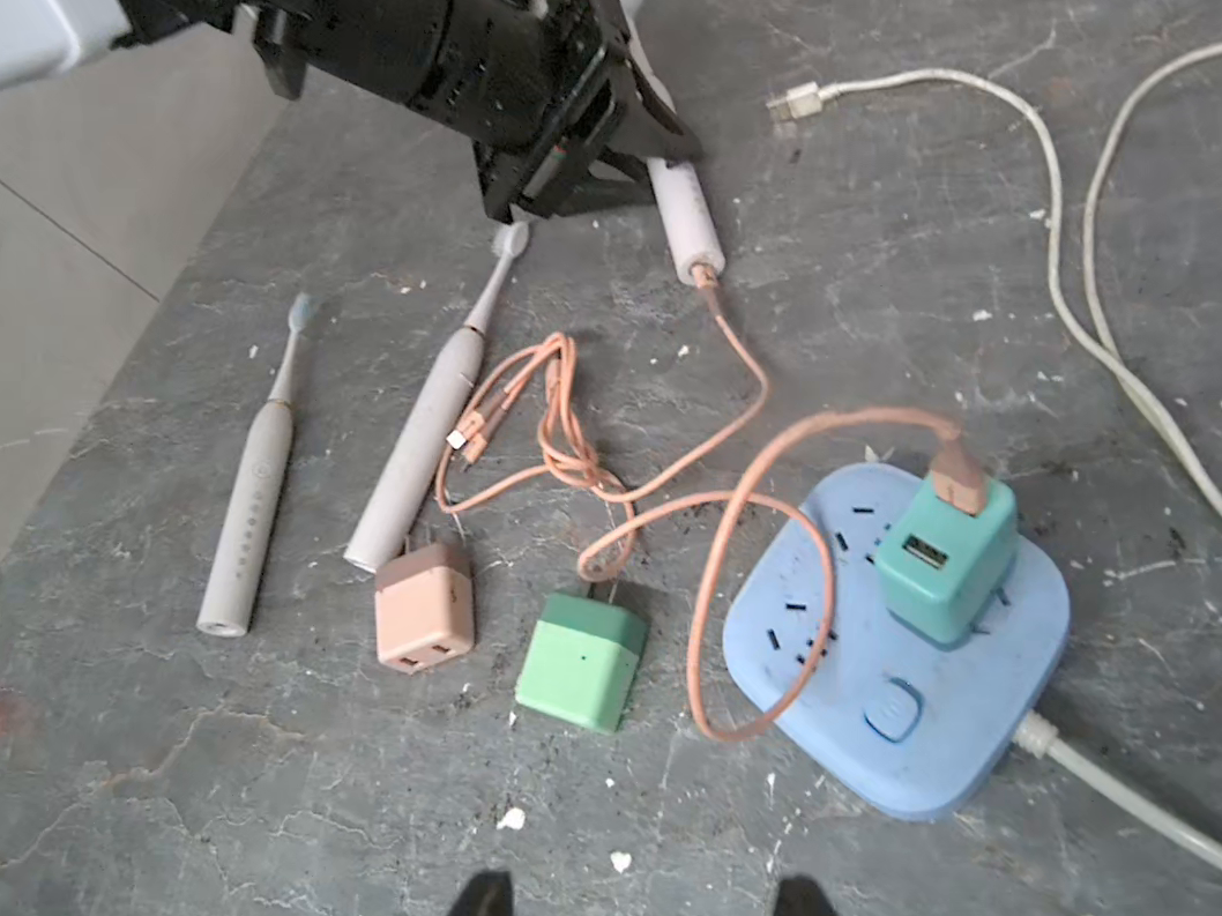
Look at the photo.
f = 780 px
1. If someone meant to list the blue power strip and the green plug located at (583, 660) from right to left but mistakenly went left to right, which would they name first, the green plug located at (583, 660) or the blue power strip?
The green plug.
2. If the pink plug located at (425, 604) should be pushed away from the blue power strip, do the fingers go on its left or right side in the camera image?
Right.
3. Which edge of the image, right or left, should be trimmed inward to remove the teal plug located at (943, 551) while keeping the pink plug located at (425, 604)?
Right.
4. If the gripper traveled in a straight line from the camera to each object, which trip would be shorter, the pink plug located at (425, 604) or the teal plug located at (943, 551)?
The teal plug.
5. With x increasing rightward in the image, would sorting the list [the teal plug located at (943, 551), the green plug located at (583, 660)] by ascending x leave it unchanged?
No.
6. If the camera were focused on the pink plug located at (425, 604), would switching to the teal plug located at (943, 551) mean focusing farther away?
No.
